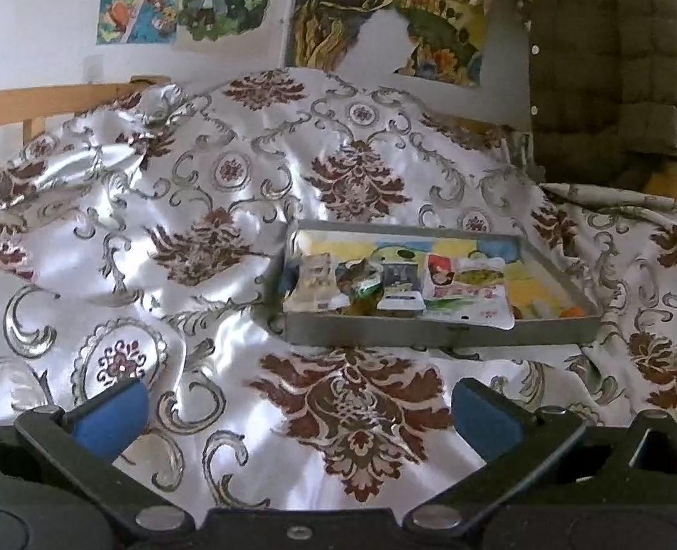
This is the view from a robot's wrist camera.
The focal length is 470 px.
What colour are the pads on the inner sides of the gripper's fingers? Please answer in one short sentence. The pads are blue.
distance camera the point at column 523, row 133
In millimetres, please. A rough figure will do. about 1083 millimeters
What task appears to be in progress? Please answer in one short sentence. The gripper may be about to pick up or place a packaged item at the tray, although the exact task is not certain.
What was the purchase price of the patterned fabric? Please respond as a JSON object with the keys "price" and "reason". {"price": null, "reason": "The price cannot be determined from the photo."}
